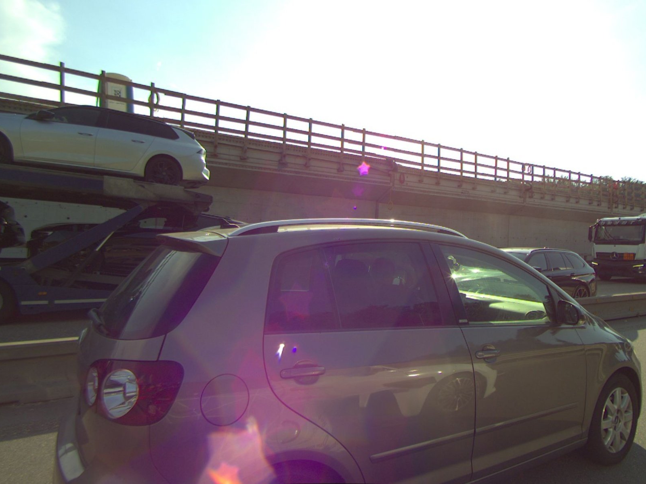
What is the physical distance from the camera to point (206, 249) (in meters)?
1.62

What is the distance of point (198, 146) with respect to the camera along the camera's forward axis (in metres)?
8.45

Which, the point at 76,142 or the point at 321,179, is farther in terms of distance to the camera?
the point at 321,179

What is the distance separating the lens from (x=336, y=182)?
695 inches

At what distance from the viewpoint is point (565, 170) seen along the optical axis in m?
25.4

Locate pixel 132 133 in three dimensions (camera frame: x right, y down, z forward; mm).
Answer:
(-3679, -2012, 7817)

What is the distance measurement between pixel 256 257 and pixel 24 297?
22.1 ft

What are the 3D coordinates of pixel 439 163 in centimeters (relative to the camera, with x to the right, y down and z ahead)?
(598, -384, 2013)

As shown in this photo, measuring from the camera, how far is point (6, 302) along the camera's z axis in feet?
22.0

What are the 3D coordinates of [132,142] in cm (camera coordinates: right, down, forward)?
(-364, -183, 772)

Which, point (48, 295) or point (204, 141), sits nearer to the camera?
point (48, 295)

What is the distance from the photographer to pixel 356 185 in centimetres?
1826

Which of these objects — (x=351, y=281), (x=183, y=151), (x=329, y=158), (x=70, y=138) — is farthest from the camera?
(x=329, y=158)

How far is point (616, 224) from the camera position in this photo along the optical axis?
66.0 feet

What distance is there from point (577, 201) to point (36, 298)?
29.8m

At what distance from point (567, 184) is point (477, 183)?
858 cm

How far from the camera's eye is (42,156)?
7128 millimetres

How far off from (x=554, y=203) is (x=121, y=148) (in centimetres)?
2561

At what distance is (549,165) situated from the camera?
975 inches

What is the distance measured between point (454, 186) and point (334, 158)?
7.41 meters

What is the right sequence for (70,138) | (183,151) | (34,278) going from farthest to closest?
(183,151)
(70,138)
(34,278)

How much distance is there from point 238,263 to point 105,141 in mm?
7264
